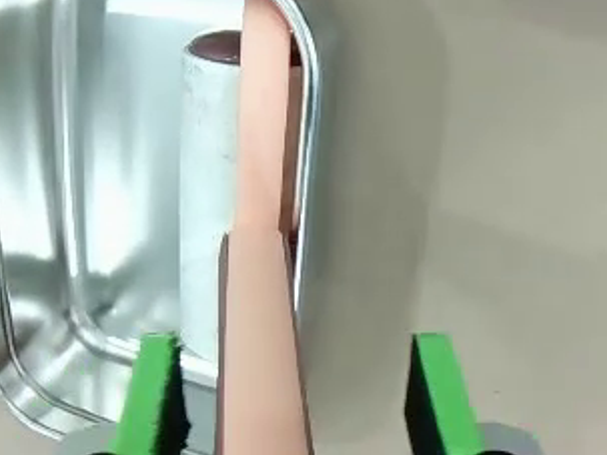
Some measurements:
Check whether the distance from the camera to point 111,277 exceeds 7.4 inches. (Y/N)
Y
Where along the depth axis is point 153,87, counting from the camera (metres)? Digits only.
0.25
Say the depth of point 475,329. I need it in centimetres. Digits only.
25
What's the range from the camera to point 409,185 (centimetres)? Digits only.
24
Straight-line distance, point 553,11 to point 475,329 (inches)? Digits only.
4
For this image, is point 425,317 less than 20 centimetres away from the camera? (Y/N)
N
